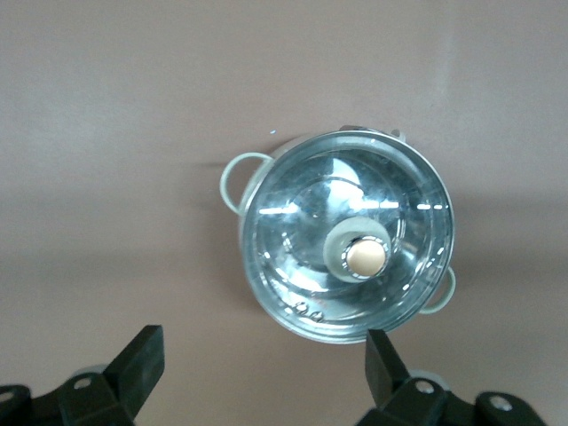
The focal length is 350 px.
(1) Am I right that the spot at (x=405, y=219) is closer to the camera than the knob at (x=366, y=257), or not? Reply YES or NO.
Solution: NO.
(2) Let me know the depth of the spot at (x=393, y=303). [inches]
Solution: 16.1
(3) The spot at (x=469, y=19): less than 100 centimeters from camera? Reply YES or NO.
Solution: YES.
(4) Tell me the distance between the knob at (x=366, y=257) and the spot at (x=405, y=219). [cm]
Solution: 13.7
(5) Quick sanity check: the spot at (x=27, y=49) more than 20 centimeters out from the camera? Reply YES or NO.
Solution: YES.
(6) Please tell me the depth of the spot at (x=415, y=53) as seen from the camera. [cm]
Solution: 48.1
